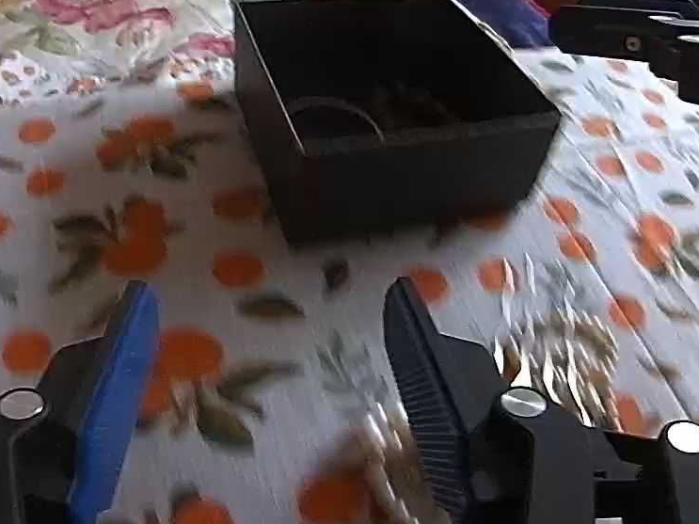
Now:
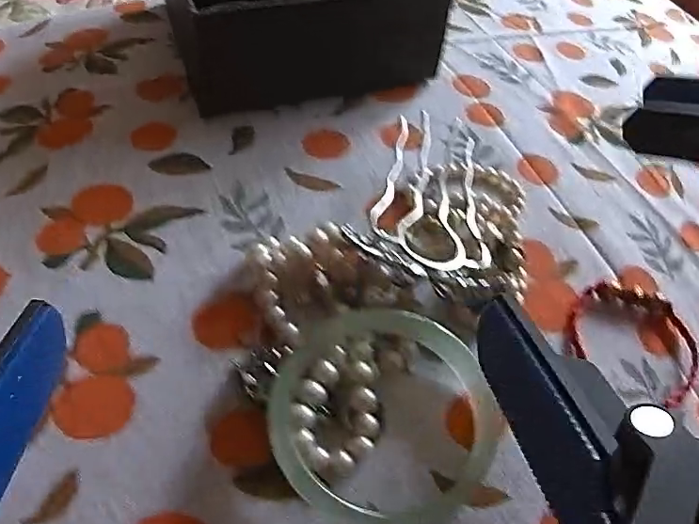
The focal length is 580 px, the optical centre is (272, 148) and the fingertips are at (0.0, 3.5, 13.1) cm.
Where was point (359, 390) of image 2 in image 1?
out of view
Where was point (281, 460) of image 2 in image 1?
out of view
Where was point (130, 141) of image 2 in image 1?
[211, 273]
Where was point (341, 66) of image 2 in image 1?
[439, 194]
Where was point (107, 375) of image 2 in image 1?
out of view
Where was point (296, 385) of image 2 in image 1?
out of view
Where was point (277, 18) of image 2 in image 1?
[387, 157]
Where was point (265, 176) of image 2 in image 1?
[364, 326]
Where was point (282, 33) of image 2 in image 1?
[390, 169]
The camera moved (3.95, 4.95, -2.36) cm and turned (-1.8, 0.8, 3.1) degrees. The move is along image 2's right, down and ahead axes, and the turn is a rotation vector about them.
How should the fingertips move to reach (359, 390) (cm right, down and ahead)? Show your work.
Match in image 1: out of view, so can't triangulate
Estimated depth ≈ 16.3 cm
Right of the camera ≈ 2.6 cm
Down from the camera ≈ 7.3 cm
Offset = (right, down, depth) - fingertips = (2.6, 7.3, 16.3) - (0.0, 3.5, 13.1) = (2.6, 3.8, 3.2) cm
Would the fingertips close on that exact spot? no
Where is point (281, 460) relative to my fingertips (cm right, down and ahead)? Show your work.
Match in image 1: out of view, so can't triangulate
Estimated depth ≈ 14.3 cm
Right of the camera ≈ 0.3 cm
Down from the camera ≈ 8.6 cm
Offset = (right, down, depth) - fingertips = (0.3, 8.6, 14.3) - (0.0, 3.5, 13.1) = (0.3, 5.1, 1.2) cm
Would the fingertips close on that exact spot? no
